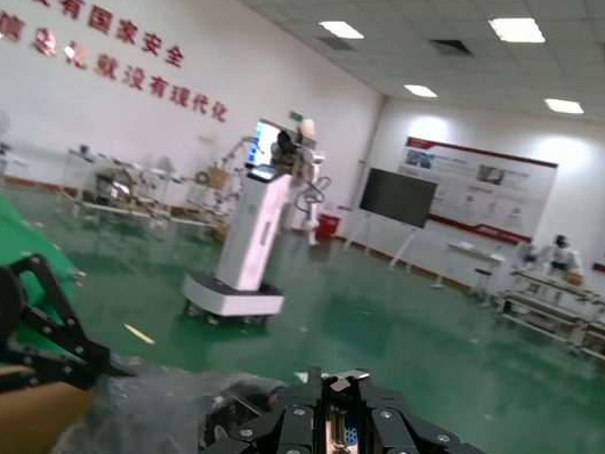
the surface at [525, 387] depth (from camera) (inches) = 151
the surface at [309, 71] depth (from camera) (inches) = 306
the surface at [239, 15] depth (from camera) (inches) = 262
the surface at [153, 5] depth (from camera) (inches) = 230
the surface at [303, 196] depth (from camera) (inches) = 133
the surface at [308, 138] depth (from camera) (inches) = 134
